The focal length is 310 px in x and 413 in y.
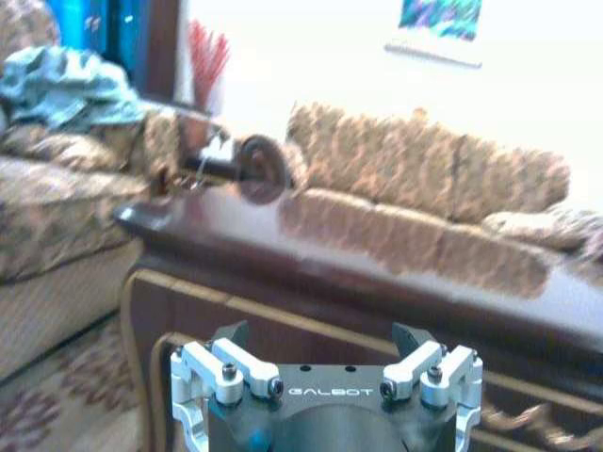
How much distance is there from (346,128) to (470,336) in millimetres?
1899

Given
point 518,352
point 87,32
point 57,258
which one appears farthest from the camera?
point 87,32

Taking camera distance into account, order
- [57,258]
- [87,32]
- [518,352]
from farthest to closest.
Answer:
[87,32] → [57,258] → [518,352]

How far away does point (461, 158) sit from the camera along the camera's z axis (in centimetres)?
220.6

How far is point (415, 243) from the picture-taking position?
890mm

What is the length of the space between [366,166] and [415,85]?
0.718m

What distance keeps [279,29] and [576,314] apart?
2546mm

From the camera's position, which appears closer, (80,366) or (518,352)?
(518,352)

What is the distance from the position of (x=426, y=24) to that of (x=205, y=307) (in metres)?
2.500

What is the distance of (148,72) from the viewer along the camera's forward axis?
2447mm

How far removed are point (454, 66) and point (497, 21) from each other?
1.249 feet

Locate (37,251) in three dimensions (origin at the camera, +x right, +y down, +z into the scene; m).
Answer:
(-0.751, 0.052, 0.866)

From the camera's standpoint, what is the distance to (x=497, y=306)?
0.559 meters

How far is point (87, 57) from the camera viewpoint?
1271mm

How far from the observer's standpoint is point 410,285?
56.6 centimetres

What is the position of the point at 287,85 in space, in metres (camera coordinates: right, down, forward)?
(-0.128, -0.922, 2.640)

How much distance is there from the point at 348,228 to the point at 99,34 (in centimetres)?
260.4

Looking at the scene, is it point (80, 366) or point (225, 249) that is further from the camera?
point (80, 366)

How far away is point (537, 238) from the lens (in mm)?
1705

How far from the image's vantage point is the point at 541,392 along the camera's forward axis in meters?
0.553

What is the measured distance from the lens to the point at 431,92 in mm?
2470

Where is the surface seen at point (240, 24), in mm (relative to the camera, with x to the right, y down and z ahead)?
(-534, -1321, 2643)

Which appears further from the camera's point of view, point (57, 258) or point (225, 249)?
point (57, 258)
